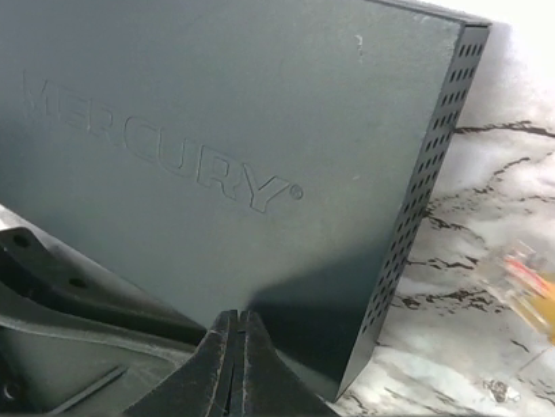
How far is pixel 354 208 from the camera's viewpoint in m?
0.125

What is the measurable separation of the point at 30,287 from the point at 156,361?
0.069 metres

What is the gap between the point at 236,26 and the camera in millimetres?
129

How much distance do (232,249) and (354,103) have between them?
0.053 m

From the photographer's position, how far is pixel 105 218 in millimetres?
174

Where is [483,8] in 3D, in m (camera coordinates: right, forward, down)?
(0.046, 0.123, -0.044)

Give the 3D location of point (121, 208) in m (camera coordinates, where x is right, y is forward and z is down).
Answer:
(-0.049, 0.168, 0.000)

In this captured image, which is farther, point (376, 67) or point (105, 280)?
point (105, 280)

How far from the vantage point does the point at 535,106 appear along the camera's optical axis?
0.122 meters

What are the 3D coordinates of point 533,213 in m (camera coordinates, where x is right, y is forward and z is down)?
(0.061, 0.128, 0.001)

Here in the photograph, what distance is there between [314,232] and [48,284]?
0.404ft

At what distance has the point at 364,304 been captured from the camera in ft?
0.428

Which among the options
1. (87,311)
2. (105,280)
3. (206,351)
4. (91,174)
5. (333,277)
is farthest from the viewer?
(105,280)

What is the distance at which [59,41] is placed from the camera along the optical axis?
162 millimetres

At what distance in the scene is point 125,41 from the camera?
5.82 inches

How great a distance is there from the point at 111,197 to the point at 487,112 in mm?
111

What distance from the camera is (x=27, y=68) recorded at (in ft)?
0.568

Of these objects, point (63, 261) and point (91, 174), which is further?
point (63, 261)

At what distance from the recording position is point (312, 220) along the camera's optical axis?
13.1 cm

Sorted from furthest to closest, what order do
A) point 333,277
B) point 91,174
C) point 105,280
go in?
1. point 105,280
2. point 91,174
3. point 333,277

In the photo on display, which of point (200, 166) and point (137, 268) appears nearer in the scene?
point (200, 166)

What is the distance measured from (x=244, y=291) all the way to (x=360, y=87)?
6.5cm

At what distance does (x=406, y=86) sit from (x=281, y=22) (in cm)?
3.2
